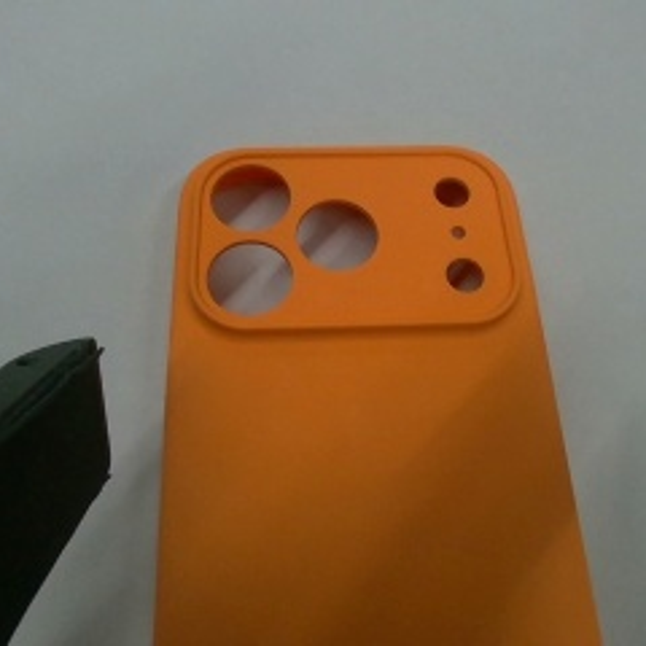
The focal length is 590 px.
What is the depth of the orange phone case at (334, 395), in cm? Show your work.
True span ≈ 7.4 cm
Opposite edges: (168, 395), (553, 395)
Span in the image = 553 − 168 = 385 px
Depth = focal length × true span / span in the image = 590 × 7.4 / 385 = 11.3 cm
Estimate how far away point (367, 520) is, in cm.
10.3
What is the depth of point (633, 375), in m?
0.127
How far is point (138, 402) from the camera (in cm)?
12.1
